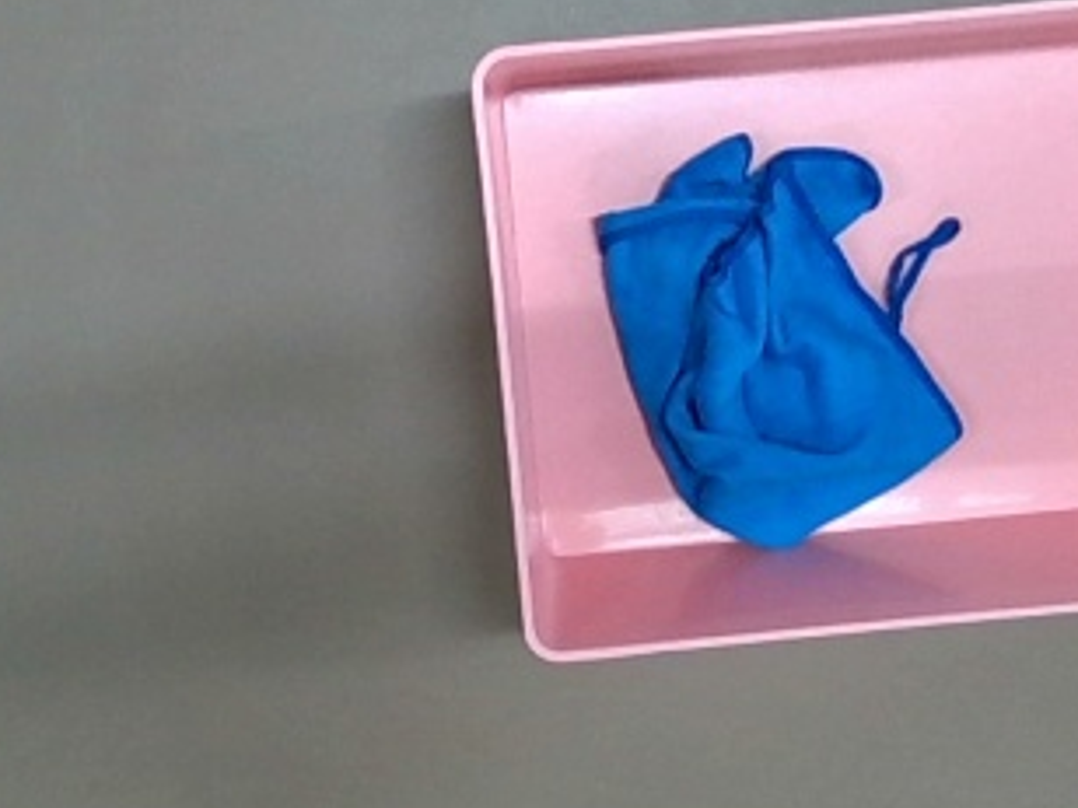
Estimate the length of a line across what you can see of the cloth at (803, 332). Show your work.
True size ≈ 16.9 cm
Edges: (698, 154), (894, 485)
Apparent size = sqrt((894 - 698)^2 + (485 - 154)^2) = 385 px
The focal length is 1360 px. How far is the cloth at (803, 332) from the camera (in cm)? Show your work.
Distance from the camera = focal length * true size / apparent size = 1360 * 16.9 / 385 = 59.7 cm
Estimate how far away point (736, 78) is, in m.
0.593
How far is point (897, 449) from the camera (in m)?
0.595
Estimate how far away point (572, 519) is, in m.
0.633
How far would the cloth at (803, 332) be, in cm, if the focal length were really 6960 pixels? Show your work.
Distance from the camera = focal length * true size / apparent size = 6960 * 16.9 / 385 = 305.5 cm
